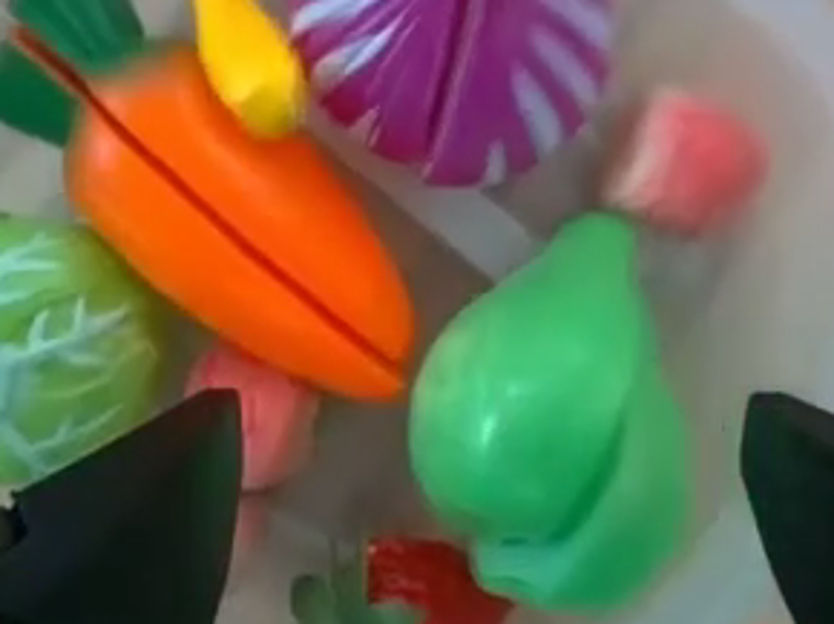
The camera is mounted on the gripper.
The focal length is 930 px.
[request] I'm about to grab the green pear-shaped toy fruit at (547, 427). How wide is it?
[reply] 1.7 inches
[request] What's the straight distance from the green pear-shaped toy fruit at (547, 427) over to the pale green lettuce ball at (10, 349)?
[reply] 3.4 inches
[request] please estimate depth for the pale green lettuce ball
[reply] 5.9 inches
